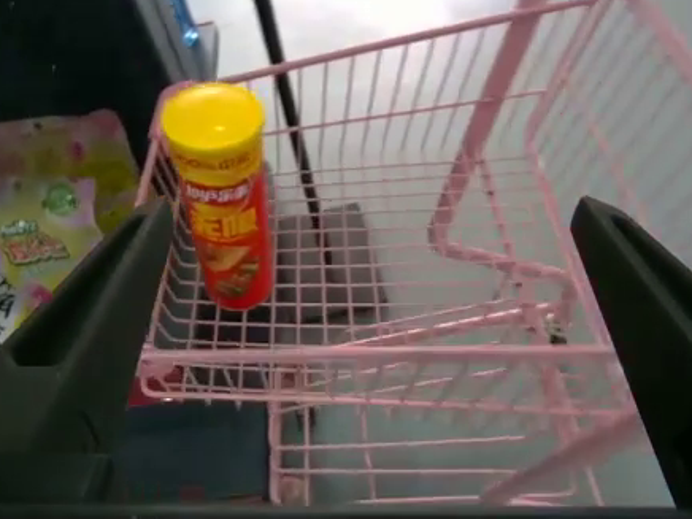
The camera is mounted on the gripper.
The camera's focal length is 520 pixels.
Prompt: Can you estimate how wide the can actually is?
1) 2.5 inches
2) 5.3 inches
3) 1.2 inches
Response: 1

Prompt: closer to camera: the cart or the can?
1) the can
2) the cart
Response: 1

